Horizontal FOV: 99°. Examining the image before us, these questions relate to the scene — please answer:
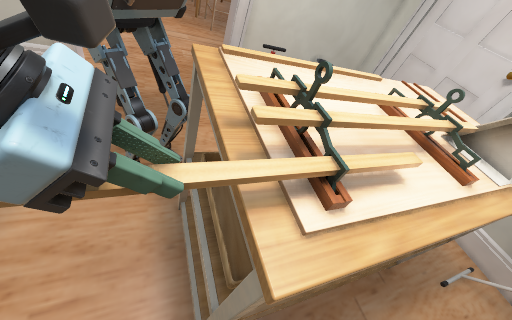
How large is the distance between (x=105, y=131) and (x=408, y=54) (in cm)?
251.1

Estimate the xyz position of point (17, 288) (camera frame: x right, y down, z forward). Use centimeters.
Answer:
(-85.9, 46.3, 78.9)

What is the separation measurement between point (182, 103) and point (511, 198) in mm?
1159

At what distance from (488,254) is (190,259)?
2.002 meters

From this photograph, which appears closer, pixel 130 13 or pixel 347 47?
pixel 130 13

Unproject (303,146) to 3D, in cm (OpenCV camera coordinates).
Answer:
(8.4, -2.4, 38.6)

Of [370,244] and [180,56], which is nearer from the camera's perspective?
[370,244]

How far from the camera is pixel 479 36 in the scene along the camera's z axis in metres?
1.542

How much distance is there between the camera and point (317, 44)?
204.7 centimetres

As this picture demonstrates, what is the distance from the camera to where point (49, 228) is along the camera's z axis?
93.9cm

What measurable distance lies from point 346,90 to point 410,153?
0.179 metres

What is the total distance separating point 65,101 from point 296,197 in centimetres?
28.1

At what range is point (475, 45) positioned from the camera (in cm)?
156.2

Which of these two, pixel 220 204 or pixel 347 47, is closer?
pixel 220 204

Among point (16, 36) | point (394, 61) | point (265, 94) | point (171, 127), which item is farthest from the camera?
point (394, 61)

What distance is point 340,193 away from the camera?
1.103ft

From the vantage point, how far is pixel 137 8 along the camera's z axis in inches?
27.55

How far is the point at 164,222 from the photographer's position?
110.5cm

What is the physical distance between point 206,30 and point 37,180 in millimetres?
3461

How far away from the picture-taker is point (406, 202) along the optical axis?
406 millimetres

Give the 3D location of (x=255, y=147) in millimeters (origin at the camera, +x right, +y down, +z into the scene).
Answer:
(-1, -23, 397)

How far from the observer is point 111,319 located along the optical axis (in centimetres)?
81.0

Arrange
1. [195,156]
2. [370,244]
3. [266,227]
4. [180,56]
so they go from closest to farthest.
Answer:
[266,227]
[370,244]
[195,156]
[180,56]
